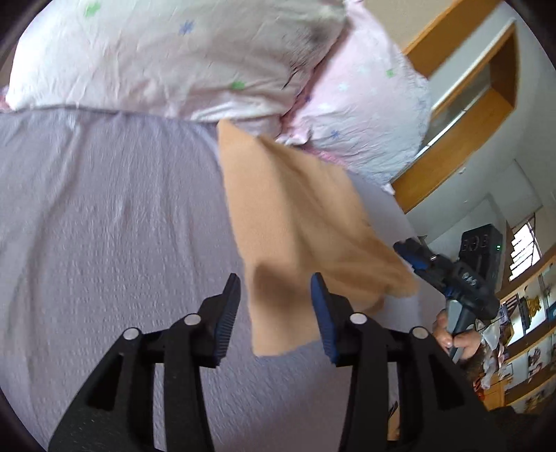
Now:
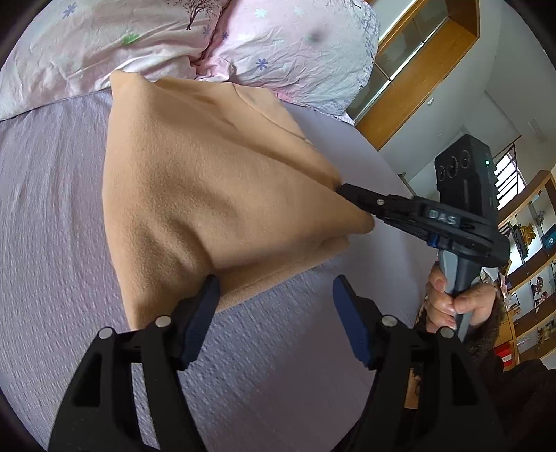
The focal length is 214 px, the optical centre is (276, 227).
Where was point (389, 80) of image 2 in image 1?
[428, 145]
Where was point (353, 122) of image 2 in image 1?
[392, 191]
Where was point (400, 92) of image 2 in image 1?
[436, 158]
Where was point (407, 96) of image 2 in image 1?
[441, 164]
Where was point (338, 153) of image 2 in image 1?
[381, 226]
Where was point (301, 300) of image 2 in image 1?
hidden
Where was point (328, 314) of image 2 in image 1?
hidden
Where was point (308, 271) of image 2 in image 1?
hidden
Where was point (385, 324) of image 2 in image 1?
on the gripper
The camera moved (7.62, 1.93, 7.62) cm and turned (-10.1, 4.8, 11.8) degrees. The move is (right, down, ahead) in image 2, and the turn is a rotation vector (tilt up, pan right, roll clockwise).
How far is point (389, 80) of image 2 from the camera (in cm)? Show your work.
Same point in image 1: (428, 145)
Lens distortion: too large to triangulate
Estimated depth ≈ 135.1 cm
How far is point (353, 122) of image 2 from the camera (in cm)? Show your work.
Same point in image 1: (392, 191)
Lens distortion: too large to triangulate
Estimated depth ≈ 68.5 cm
